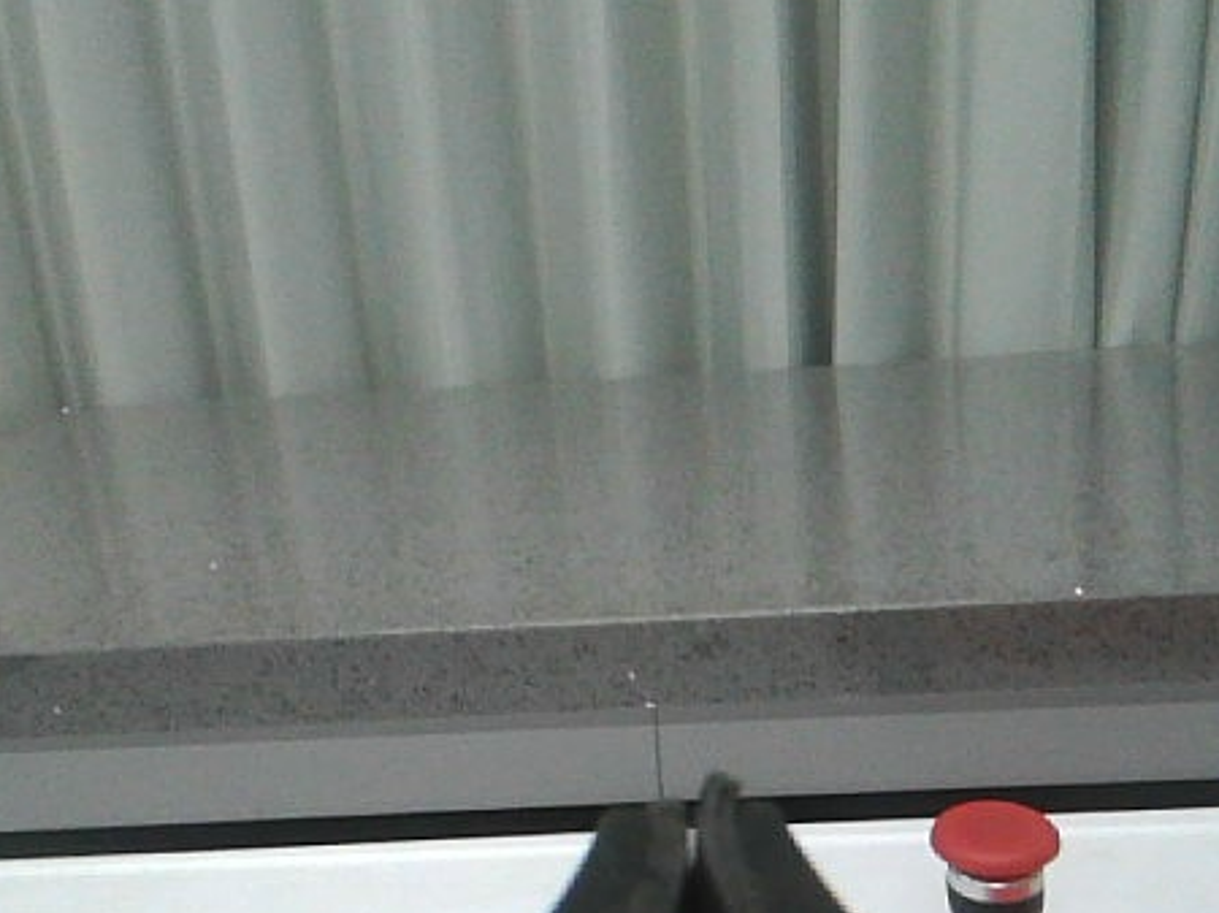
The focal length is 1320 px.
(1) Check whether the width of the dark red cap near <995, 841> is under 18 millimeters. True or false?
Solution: false
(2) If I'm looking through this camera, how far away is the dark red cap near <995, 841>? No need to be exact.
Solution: roughly 399 millimeters
